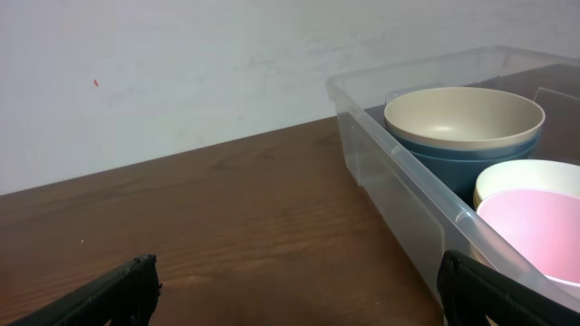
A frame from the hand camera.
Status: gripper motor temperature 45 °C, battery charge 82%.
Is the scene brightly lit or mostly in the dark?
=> Fairly brightly lit
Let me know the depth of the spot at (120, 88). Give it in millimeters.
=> 522 mm.
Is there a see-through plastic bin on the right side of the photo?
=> Yes, there is a see-through plastic bin on the right.
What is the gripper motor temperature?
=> 45 °C
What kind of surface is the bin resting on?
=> A dark brown, wood-look surface
